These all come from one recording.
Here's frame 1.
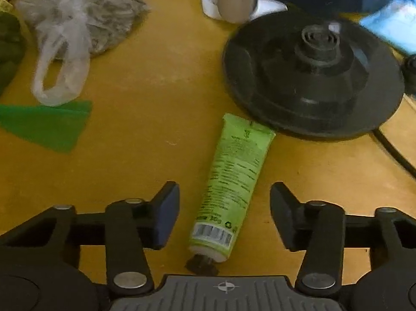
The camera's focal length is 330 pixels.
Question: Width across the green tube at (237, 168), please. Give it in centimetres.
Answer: 2.6 centimeters

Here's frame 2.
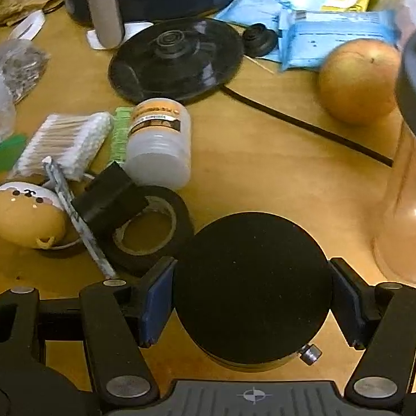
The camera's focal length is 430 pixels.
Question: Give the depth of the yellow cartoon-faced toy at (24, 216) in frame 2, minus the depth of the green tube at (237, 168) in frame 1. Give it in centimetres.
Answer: 9.2 centimeters

